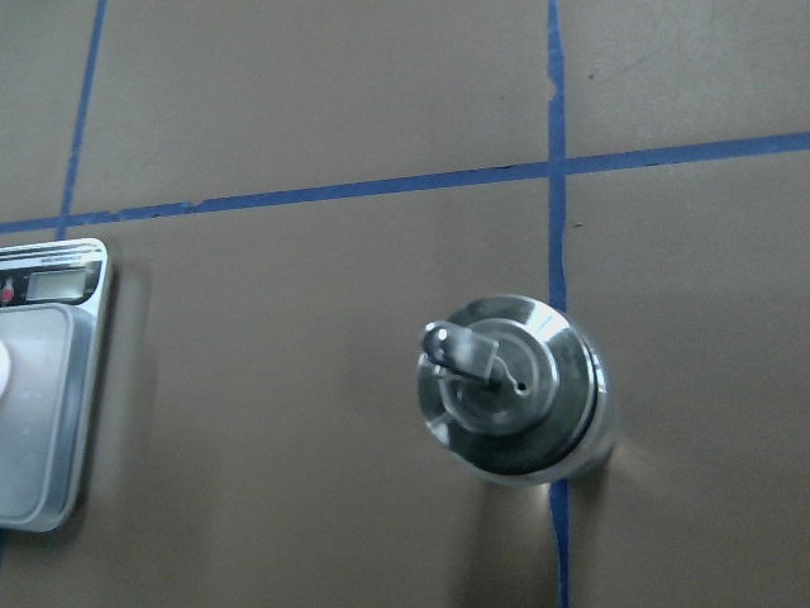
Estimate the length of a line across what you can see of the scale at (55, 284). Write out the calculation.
Real span ≈ 22.5 cm
Edges: (55, 242), (55, 527)
Span in pixels = 527 - 242 = 285 px
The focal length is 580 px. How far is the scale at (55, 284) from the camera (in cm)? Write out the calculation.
Depth = focal length * real span / span in pixels = 580 * 22.5 / 285 = 45.8 cm
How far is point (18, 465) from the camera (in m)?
0.444
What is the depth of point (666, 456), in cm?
31.6
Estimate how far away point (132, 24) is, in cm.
54.0
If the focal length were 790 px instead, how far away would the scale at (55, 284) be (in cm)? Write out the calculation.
Depth = focal length * real span / span in pixels = 790 * 22.5 / 285 = 62.4 cm
